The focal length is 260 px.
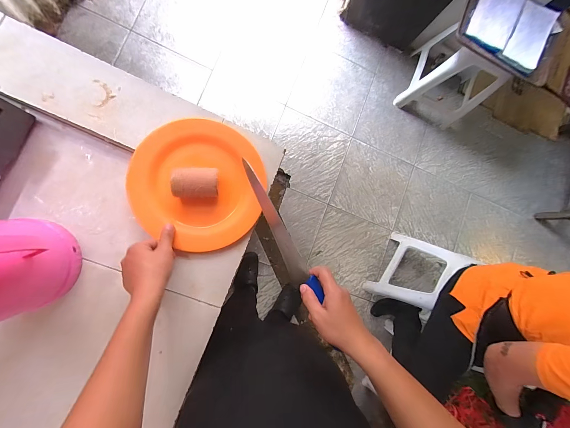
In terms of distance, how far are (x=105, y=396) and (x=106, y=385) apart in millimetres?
11

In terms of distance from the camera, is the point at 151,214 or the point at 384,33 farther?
the point at 384,33

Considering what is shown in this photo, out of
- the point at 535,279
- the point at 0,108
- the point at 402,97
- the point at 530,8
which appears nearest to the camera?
the point at 0,108

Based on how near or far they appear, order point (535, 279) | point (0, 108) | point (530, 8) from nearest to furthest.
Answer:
point (0, 108), point (535, 279), point (530, 8)

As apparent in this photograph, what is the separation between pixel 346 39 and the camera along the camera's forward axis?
4.467 ft

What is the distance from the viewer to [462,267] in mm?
940

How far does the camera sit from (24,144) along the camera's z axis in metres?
0.466

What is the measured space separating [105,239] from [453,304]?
3.219 ft

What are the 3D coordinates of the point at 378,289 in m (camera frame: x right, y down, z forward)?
(0.449, 0.360, 1.261)

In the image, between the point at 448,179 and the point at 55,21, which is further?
the point at 448,179

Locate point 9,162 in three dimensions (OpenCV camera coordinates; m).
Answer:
(-0.475, -0.089, 0.453)

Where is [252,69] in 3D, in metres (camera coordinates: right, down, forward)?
(-0.159, -0.711, 1.291)

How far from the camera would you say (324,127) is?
1.340m

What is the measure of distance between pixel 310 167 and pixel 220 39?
751 millimetres

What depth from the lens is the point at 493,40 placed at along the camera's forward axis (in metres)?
0.997

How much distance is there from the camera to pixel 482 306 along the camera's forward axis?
785 mm

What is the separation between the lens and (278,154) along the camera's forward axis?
535mm

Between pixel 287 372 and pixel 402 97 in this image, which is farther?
pixel 402 97

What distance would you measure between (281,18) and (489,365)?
1673 mm

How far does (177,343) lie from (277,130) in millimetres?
1065

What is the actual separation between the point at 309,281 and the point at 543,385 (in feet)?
2.019

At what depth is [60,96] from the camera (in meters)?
0.464

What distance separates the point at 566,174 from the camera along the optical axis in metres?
1.421
